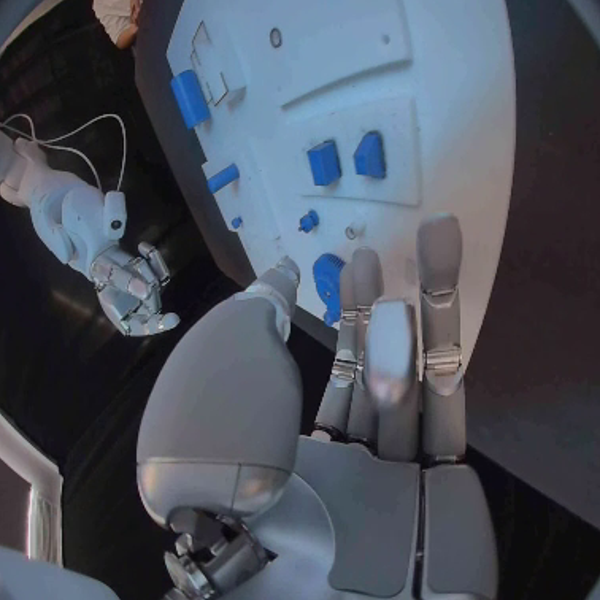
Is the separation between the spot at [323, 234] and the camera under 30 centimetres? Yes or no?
yes
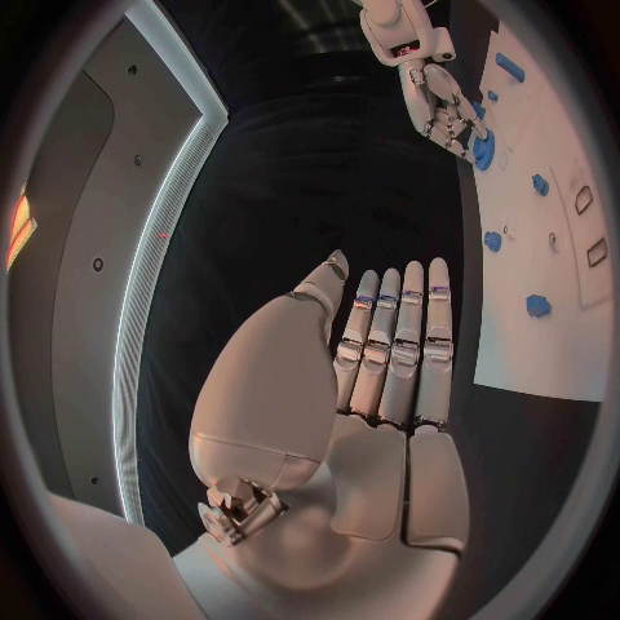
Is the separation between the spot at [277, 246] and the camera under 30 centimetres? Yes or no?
no
